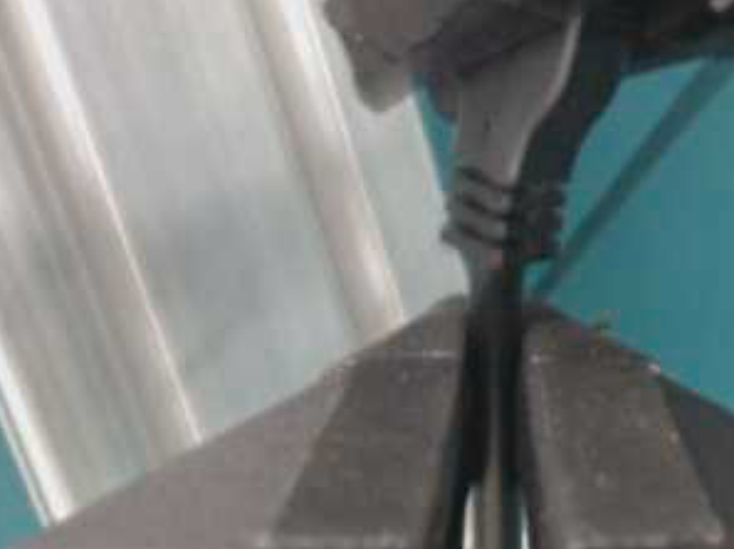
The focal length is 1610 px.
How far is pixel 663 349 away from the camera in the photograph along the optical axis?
259 mm

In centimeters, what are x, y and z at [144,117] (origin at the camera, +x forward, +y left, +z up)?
(19.6, 2.7, 1.9)

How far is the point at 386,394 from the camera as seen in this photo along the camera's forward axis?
122mm

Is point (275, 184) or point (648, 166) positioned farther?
point (648, 166)

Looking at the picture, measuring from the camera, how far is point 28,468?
8.23 inches

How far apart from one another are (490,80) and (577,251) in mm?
95

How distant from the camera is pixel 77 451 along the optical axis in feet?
0.655

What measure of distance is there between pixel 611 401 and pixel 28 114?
0.098 m

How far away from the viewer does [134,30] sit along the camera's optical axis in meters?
0.193

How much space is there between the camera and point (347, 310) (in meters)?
0.212

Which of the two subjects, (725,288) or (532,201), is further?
(725,288)

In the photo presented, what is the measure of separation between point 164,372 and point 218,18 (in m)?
0.044

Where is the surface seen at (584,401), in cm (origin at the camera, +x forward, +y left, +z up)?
(11.7, -1.6, -0.9)

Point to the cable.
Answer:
[507, 208]

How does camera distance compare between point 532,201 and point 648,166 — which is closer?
point 532,201

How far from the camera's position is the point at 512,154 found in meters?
0.146

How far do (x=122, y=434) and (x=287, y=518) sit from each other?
110mm

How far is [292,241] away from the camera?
0.207 metres
